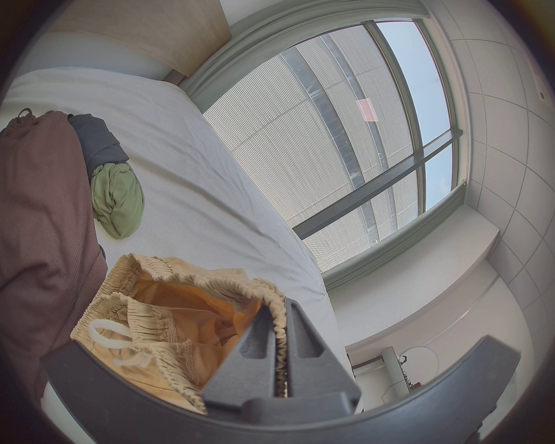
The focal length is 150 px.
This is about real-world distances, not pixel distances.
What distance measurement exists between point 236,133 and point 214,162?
566 mm

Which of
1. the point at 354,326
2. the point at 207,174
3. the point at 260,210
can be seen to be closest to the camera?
the point at 207,174

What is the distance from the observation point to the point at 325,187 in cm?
137.6

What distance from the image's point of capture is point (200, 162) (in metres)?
0.51

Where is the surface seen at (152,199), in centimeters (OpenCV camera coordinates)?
(-26.1, -4.8, 25.7)

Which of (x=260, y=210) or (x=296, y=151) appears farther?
(x=296, y=151)

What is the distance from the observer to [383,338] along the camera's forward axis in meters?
1.30

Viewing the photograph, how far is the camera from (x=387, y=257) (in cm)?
168.7

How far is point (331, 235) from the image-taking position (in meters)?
1.57

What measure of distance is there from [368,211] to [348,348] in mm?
1704

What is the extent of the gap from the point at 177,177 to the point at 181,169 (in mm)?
54

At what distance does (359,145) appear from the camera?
116.9 cm

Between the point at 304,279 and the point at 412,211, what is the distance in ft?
6.00

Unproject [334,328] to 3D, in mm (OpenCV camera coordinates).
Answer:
(402, 737, 868)

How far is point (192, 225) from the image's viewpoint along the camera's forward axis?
1.093 ft

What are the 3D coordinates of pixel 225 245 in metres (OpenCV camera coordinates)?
(-0.147, 0.064, 0.409)

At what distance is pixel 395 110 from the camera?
97.7cm

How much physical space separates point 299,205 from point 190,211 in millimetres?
1192

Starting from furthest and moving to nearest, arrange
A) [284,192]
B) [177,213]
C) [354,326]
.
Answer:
[354,326]
[284,192]
[177,213]

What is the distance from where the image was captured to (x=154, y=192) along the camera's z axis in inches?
10.54

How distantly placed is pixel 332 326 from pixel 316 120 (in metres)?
1.52

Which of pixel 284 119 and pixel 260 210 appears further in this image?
pixel 284 119

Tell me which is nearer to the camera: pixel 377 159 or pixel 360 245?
pixel 377 159
